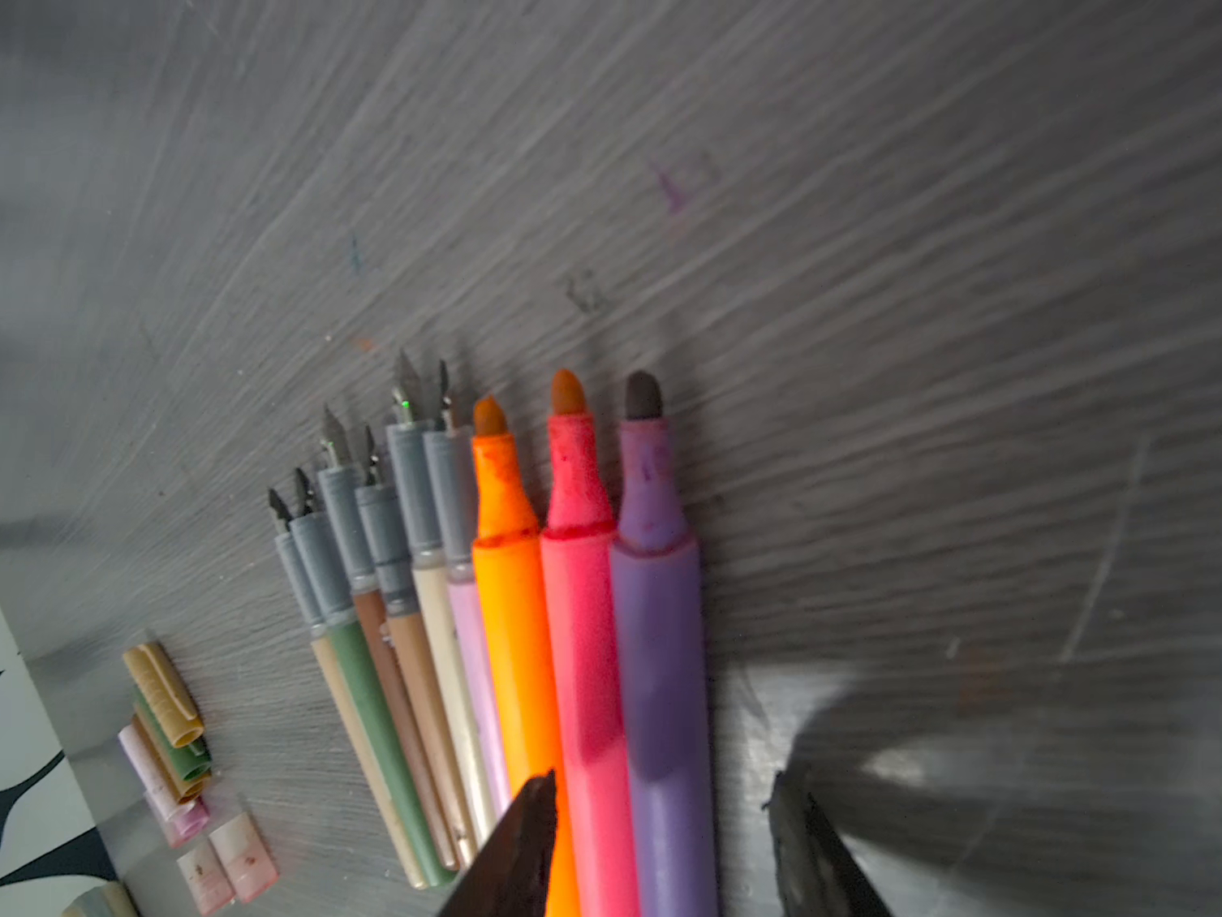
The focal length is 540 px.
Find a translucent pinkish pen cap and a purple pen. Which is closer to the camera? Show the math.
Translucent pinkish pen cap: pixel (238, 843), depth ≈ 26.3 cm
Purple pen: pixel (654, 556), depth ≈ 8.6 cm
Comparison: 8.6 < 26.3
Closer: purple pen
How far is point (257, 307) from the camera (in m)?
0.155
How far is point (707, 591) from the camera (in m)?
0.098
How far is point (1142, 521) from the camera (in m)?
0.064
